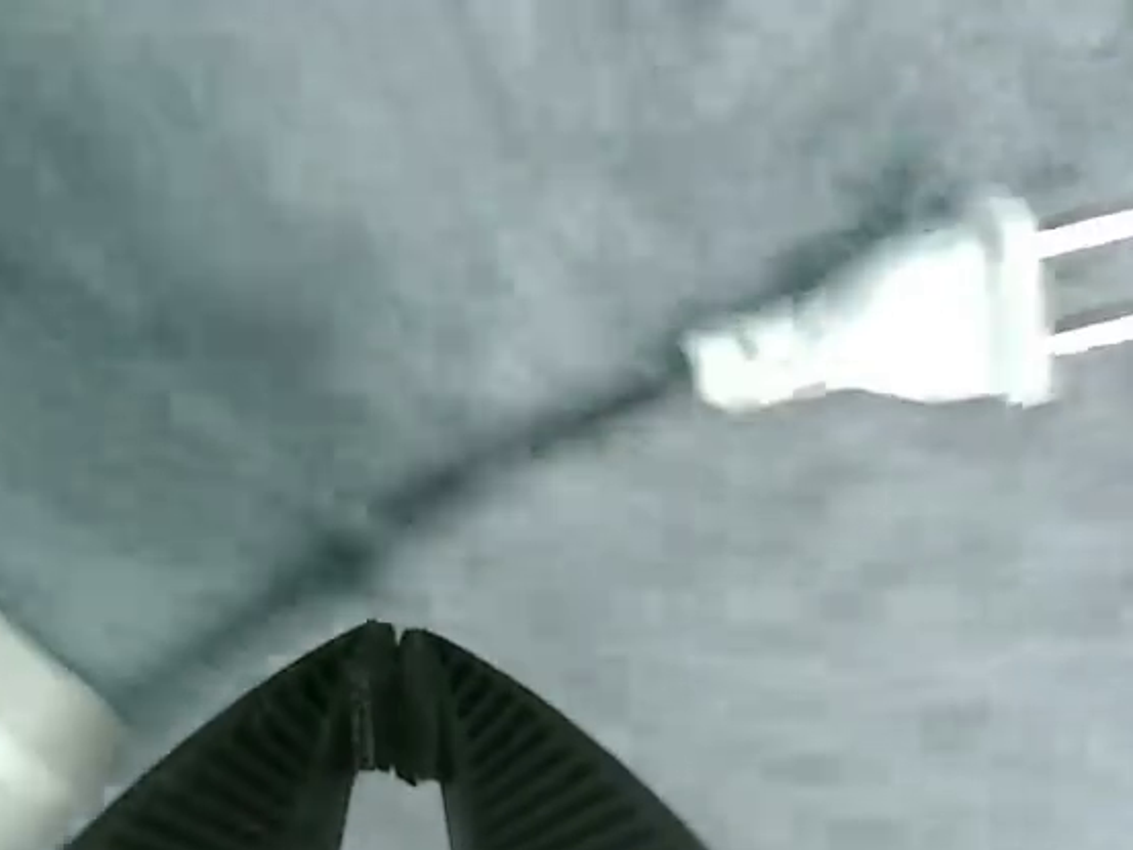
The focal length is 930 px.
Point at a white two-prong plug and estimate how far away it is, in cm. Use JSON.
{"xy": [937, 318], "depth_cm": 11.6}
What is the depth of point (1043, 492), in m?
0.124
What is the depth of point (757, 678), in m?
0.140
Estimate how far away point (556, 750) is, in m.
0.103
